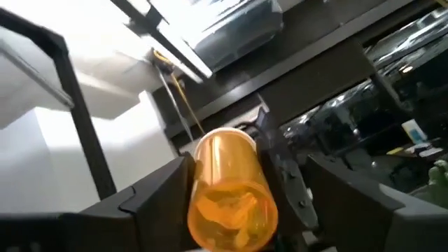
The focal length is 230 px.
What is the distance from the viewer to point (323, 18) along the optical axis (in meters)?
3.331

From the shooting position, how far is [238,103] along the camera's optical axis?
12.270ft

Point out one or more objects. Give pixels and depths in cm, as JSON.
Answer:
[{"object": "translucent orange cylindrical bottle", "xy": [227, 192], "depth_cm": 10.0}]

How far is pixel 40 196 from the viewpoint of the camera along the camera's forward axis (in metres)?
2.463

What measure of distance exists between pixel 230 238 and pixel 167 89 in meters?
3.912

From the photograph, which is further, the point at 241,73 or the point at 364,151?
the point at 241,73

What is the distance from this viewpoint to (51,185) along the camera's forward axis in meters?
2.476

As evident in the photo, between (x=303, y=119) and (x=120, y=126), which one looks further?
(x=120, y=126)

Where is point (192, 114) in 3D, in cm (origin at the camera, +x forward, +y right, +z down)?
(375.9, -60.1, -17.8)

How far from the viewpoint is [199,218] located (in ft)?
0.324

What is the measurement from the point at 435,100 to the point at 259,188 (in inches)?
90.11

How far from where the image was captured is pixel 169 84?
3934 mm

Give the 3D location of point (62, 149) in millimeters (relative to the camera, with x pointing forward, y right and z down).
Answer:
(2760, -2041, 290)

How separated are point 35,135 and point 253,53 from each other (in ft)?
10.301

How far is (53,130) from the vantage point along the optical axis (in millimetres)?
2816

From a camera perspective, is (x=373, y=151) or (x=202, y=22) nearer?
(x=202, y=22)

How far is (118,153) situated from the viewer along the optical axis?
3.547 meters

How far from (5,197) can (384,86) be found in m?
4.890
